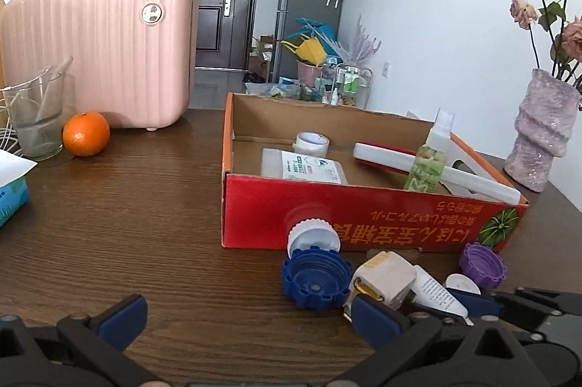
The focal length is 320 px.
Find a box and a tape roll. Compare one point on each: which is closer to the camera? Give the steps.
Box: at (370, 212), depth ≈ 24.9 cm
Tape roll: at (308, 142), depth ≈ 42.9 cm
Compare the depths: 24.9 < 42.9
Closer to the camera: box
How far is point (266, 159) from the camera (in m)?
0.309
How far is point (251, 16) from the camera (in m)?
3.923
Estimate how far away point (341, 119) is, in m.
0.434
